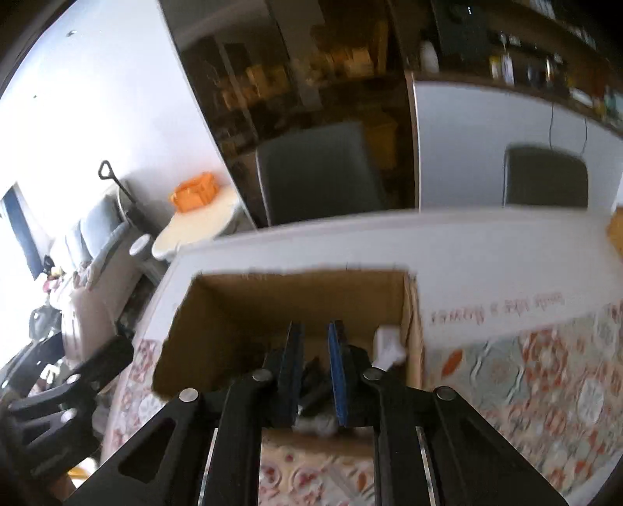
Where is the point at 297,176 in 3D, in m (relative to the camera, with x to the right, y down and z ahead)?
(-0.057, -0.299, 0.747)

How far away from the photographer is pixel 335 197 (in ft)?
2.514

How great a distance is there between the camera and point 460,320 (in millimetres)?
295

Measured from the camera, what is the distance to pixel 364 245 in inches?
17.39

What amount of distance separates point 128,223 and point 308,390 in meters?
2.019

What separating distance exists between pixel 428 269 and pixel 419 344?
253 millimetres

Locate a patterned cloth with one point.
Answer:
(526, 366)

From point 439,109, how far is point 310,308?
0.818 metres

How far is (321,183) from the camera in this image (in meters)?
0.751

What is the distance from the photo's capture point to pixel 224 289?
25.9cm

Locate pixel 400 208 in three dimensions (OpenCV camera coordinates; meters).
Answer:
(0.447, -0.309, 1.171)

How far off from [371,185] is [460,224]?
37.9 cm

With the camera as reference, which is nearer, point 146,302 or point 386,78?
point 386,78

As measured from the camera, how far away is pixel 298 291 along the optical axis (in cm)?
23.9

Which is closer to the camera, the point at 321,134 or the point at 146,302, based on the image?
the point at 321,134

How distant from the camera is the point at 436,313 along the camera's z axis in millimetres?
315

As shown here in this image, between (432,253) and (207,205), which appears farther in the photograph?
(207,205)

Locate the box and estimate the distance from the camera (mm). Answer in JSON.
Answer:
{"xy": [241, 308], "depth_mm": 285}

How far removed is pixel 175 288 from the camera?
50.3 cm
